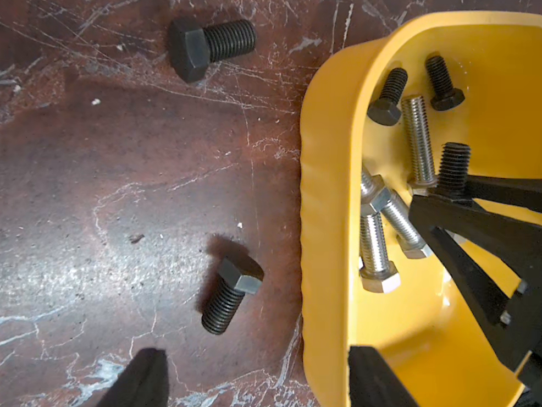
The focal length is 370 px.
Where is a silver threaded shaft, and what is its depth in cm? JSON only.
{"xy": [414, 109], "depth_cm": 23.6}
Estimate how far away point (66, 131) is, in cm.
16.6
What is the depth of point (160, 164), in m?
0.187
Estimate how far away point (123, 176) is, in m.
0.180
